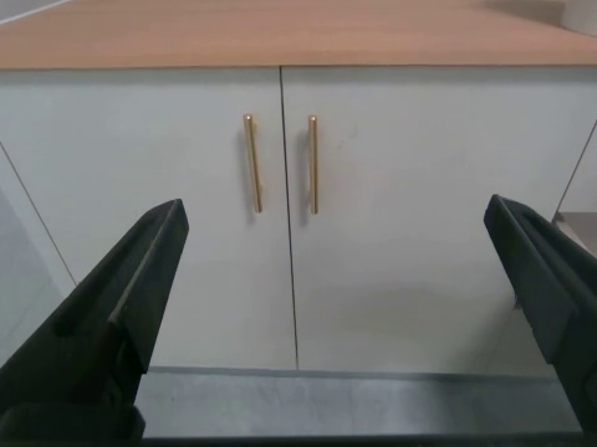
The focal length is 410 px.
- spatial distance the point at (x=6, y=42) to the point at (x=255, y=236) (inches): 16.5
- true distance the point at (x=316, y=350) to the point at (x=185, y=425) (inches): 13.8
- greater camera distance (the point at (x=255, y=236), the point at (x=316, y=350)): point at (x=316, y=350)
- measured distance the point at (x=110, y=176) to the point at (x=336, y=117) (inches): 13.3
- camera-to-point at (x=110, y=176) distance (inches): 23.5
